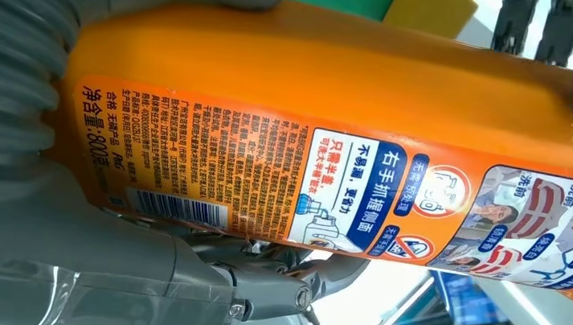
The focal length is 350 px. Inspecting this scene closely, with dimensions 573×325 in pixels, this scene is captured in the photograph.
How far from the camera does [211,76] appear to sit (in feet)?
0.291

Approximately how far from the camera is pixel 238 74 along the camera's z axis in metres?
0.089

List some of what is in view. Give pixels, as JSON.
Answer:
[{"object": "printed label", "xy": [355, 193]}]

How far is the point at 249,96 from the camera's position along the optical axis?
0.292ft

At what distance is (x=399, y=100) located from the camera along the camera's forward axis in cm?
9.0

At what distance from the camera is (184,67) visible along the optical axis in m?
0.089

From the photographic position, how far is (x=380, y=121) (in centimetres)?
9.0

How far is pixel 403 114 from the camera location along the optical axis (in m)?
0.090
